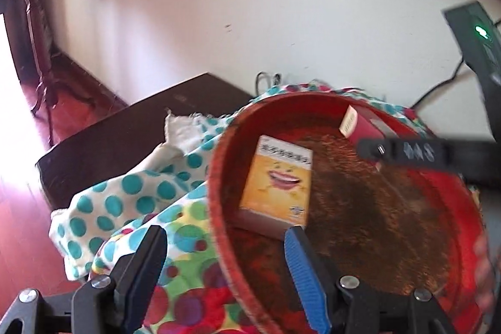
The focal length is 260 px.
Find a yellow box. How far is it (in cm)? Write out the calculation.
Location: (275, 197)
Edge pixels: (246, 179), (309, 198)
Span in pixels = √((309 - 246)² + (198 - 179)²) = 66 px
Actual span ≈ 5.2 cm
Distance from the camera = focal length × actual span / span in pixels = 260 × 5.2 / 66 = 20.5 cm
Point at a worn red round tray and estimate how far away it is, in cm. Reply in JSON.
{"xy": [401, 230], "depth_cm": 22.1}
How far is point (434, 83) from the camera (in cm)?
33.4
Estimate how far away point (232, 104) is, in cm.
58.9
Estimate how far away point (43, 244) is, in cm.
72.5
